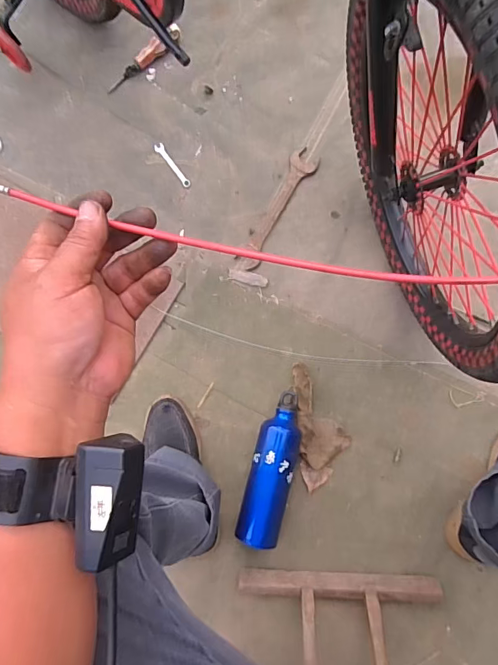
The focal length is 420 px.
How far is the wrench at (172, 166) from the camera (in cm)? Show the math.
Opposite edges: (155, 144), (188, 188)
Physical size across the view ≈ 11.1 cm
Size in the image = √((188 - 155)² + (188 - 144)²) = 55 px
Depth = focal length · physical size / size in the image = 420 · 11.1 / 55 = 84.8 cm
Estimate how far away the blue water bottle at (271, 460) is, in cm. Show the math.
Opposite edges: (291, 391), (252, 548)
Physical size across the view ≈ 27.5 cm
Size in the image = √((291 - 252)² + (548 - 391)²) = 162 px
Depth = focal length · physical size / size in the image = 420 · 27.5 / 162 = 71.3 cm
